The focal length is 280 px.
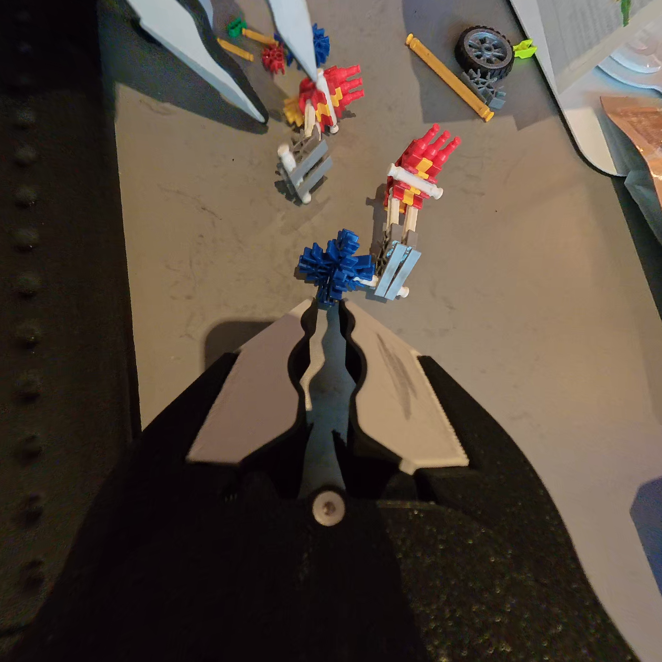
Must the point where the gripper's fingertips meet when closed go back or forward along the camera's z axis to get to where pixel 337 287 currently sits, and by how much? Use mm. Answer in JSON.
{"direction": "back", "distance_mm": 22}

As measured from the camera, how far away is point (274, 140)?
177mm

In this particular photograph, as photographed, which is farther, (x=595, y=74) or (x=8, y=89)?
(x=595, y=74)

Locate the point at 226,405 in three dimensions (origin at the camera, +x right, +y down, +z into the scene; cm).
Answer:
(-2.9, 2.0, 7.6)

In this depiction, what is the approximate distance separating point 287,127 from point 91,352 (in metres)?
0.172

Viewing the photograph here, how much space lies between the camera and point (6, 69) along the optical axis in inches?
5.46

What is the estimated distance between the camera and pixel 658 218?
0.184m

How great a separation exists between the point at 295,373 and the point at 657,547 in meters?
0.217

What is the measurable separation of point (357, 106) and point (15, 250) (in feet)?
0.685

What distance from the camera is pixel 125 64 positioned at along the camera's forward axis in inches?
6.95

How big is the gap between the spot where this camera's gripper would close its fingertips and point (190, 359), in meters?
0.079

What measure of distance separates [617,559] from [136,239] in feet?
1.001

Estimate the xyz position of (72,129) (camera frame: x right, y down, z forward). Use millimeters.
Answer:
(-131, -102, 141)

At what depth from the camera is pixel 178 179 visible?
0.163 metres

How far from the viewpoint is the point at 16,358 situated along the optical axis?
11.2 centimetres

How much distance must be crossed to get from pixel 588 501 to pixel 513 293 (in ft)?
0.391

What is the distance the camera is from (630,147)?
0.665ft

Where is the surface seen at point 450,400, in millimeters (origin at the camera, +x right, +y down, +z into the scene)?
(34, 20, 79)

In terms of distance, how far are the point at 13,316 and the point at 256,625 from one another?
15.0 cm

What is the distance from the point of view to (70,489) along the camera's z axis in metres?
0.106

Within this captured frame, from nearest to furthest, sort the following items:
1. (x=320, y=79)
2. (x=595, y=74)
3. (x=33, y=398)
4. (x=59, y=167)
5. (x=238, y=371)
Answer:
1. (x=238, y=371)
2. (x=33, y=398)
3. (x=59, y=167)
4. (x=320, y=79)
5. (x=595, y=74)

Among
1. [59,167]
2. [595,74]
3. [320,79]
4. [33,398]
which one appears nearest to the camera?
[33,398]

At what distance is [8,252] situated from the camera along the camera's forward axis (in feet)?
0.395

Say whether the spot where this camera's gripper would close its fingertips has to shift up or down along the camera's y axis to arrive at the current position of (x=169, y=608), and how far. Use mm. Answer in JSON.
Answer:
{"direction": "down", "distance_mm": 55}

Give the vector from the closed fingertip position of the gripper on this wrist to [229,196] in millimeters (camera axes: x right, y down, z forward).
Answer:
(-61, -65, 13)

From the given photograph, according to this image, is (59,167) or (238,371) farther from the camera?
(59,167)

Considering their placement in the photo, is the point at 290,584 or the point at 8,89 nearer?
the point at 290,584
